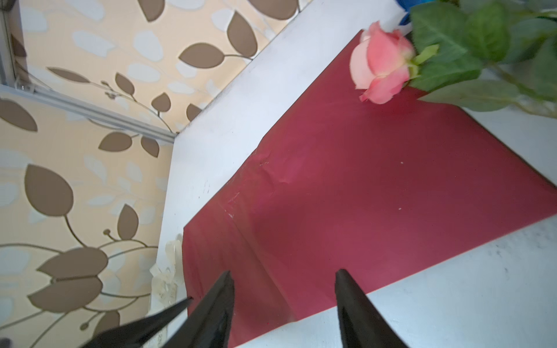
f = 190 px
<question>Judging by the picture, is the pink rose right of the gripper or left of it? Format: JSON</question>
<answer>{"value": "right"}</answer>
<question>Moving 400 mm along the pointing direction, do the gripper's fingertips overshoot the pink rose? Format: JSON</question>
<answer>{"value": true}</answer>
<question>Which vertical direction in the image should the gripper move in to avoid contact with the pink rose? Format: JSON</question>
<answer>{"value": "down"}</answer>
